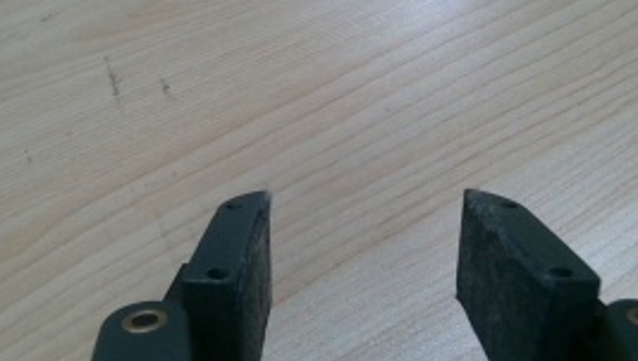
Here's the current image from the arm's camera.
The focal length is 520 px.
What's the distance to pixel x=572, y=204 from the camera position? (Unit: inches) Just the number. 6.5
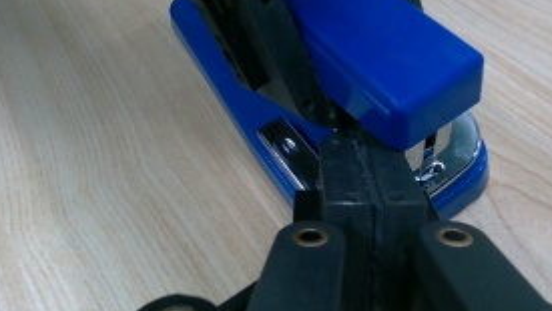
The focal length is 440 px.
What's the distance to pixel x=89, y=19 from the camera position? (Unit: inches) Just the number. 7.9
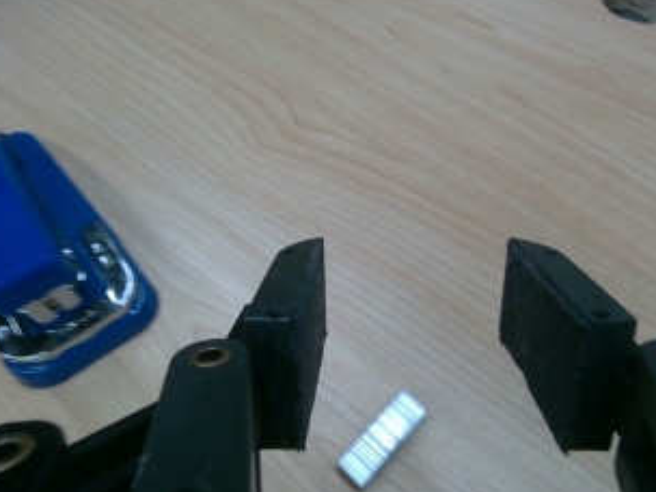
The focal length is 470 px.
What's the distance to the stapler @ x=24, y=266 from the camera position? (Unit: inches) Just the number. 6.4
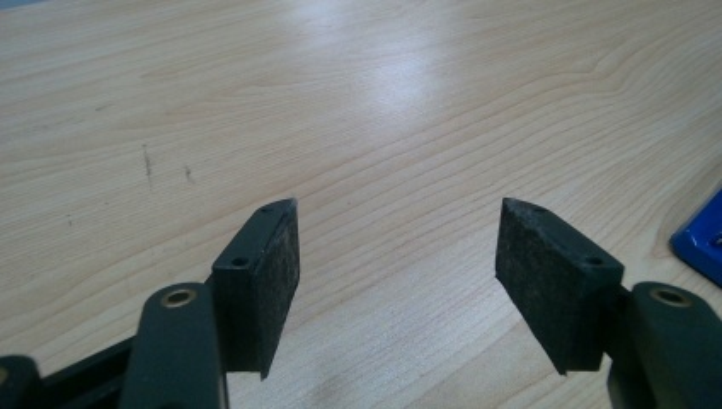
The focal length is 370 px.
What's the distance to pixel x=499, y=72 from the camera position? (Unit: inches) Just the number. 10.8
